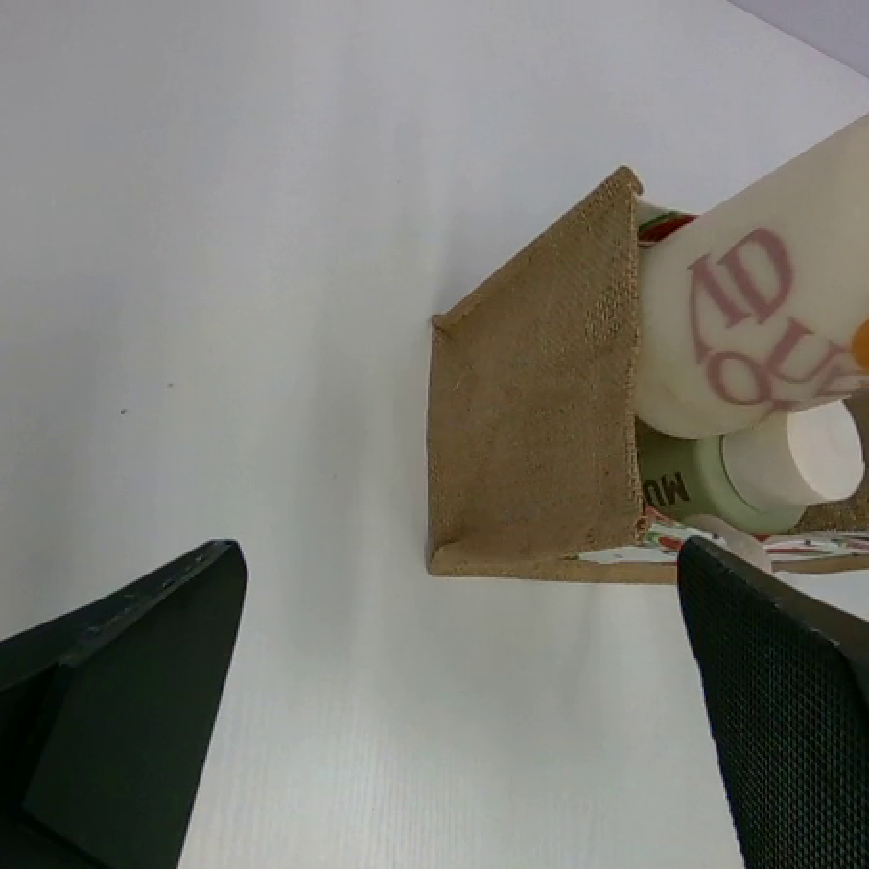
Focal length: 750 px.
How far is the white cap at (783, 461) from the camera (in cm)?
30.7
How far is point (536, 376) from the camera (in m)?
0.312
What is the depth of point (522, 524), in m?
0.315
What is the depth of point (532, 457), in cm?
31.3
